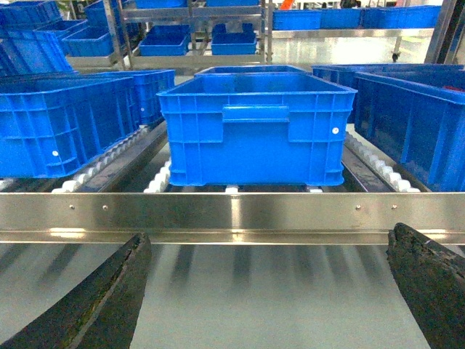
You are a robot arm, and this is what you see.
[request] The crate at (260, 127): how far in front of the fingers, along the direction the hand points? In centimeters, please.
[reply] 36.6 cm
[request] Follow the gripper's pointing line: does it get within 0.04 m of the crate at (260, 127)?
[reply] no
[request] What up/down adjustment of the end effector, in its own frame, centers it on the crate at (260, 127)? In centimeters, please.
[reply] 8.8 cm down
